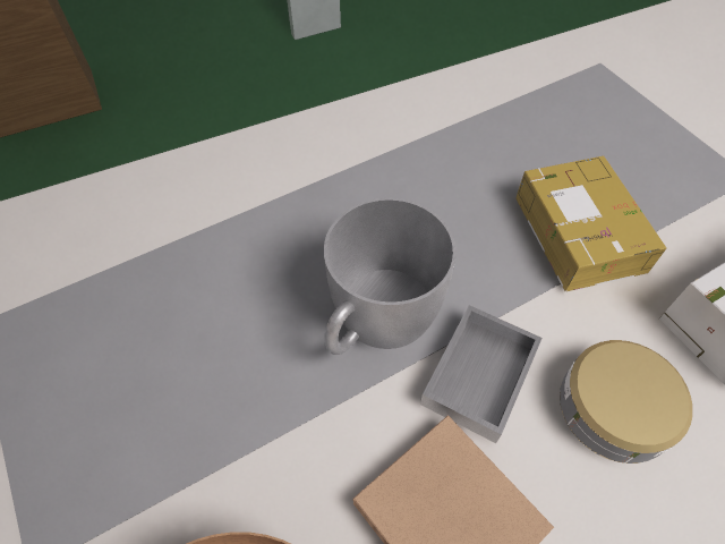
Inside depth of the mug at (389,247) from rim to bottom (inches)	3.3 inches
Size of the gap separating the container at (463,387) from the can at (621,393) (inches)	1.1 inches
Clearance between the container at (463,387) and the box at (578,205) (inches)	2.5 inches
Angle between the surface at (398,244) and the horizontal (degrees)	83°
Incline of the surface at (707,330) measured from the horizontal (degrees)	90°
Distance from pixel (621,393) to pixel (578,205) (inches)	6.7 inches
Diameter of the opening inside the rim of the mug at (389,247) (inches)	3.6 inches
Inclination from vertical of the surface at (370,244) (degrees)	6°
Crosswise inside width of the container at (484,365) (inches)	2.1 inches
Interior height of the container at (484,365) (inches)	0.7 inches
